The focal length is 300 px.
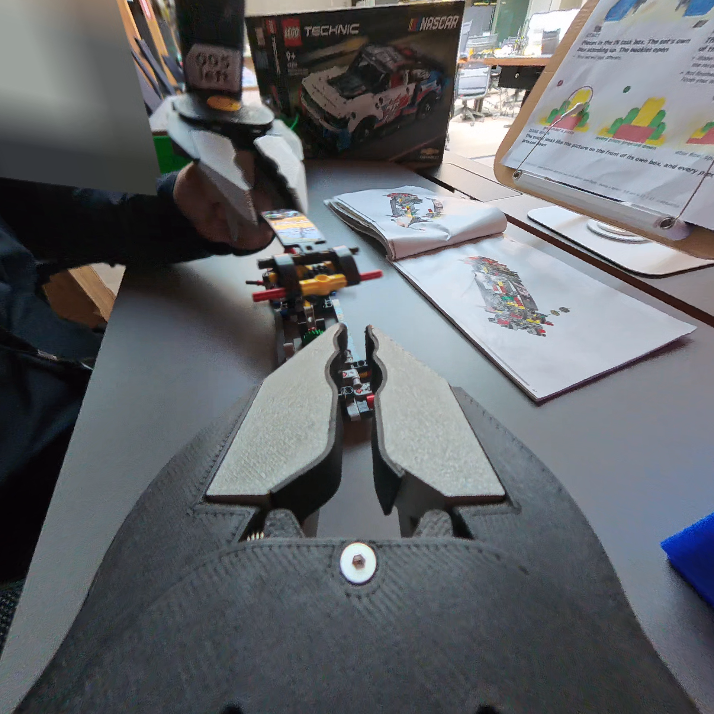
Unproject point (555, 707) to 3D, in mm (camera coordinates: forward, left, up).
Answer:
(37, -24, -43)

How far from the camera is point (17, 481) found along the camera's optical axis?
238 millimetres

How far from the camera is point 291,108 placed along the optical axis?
738 millimetres

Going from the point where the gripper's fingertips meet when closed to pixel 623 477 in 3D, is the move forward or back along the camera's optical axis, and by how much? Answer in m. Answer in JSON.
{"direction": "forward", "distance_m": 0.046}

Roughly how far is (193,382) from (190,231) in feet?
0.64

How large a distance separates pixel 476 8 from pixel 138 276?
6.51m

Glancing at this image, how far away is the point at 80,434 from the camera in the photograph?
0.24m

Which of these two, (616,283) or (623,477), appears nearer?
(623,477)

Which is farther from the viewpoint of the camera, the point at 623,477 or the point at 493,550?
the point at 623,477

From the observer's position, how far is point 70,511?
0.20 meters

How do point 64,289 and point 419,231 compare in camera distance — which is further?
point 64,289

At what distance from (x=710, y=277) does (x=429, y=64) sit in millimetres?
649

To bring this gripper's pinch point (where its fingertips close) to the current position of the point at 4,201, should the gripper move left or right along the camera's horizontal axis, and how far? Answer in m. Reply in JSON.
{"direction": "left", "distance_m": 0.395}

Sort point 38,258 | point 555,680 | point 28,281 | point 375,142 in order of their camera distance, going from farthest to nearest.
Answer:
point 375,142 > point 38,258 > point 28,281 > point 555,680

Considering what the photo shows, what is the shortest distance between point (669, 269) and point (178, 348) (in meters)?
0.58

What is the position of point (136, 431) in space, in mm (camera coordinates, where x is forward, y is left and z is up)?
(237, 175, -59)

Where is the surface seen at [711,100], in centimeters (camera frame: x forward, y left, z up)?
(28.9, -34.2, 24.8)

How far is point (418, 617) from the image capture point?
0.144 feet

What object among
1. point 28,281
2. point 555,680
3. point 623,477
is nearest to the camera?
point 555,680

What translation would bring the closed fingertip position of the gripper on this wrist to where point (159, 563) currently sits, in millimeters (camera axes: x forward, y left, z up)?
(-100, 34, -50)

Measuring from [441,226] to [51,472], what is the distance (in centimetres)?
51.2

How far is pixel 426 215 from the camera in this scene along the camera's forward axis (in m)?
0.46

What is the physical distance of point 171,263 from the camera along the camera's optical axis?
417mm

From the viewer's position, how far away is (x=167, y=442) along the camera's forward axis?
0.752 feet

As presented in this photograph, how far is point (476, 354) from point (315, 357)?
218 mm

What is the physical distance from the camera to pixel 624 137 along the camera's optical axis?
0.34 m

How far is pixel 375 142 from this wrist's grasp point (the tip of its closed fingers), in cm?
79.9
